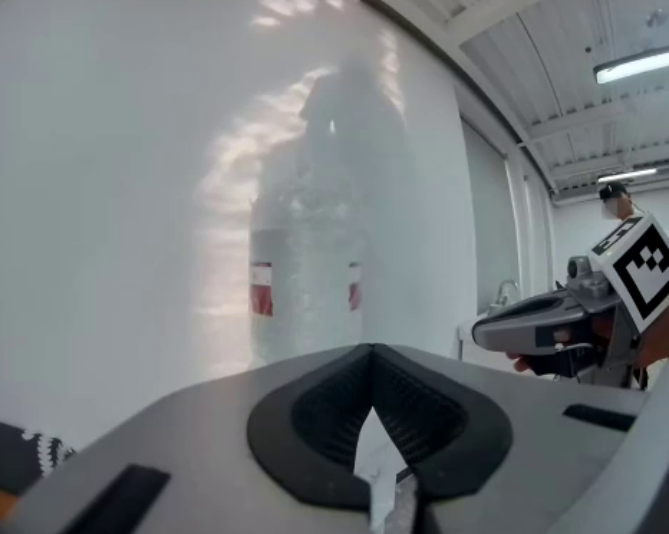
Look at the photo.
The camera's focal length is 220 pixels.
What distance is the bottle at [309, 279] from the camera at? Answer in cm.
39.2 cm or so.

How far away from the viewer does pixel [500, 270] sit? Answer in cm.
157.9 cm.

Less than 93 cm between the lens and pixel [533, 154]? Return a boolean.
False

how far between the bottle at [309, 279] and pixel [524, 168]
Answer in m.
It comes to 3.467 m.

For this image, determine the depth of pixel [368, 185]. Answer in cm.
About 73.3 cm.

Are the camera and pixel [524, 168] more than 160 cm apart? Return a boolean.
True

